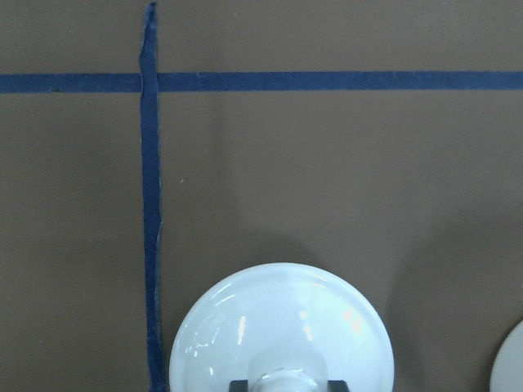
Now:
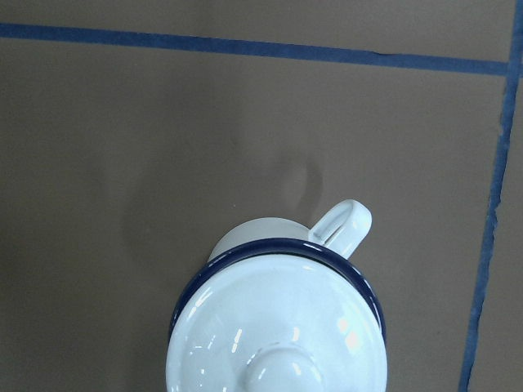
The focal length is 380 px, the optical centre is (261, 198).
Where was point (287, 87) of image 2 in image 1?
out of view
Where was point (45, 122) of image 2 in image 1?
[274, 200]
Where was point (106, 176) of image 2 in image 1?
[357, 265]
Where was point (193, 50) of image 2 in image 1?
[465, 88]
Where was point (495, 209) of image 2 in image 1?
out of view
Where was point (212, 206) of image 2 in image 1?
[494, 290]
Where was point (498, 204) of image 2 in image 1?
out of view
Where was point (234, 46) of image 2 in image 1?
[516, 79]
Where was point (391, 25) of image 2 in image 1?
out of view
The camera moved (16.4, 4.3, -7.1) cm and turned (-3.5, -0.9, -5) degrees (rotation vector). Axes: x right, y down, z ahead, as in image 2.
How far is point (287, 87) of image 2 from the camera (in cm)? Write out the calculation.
In image 1: out of view, so can't triangulate
Estimated depth ~ 27.0 cm
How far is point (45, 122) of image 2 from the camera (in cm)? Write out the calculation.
In image 1: (274, 200)
Lens distortion: small
With the camera's turn undone = (274, 200) rotated by (3.5, 0.9, 5) degrees = (281, 178)
Disparity in x = 281 - 45 = 236 px
Pixels from centre = 281 - 261 = 20 px
Depth = (focal length * move right - pixels from centre * move ahead) / disparity = (380 * 16.4 - 20 * (-7.1)) / 236 = (6232 - (-142)) / 236 = 6374 / 236 = 27.0 cm
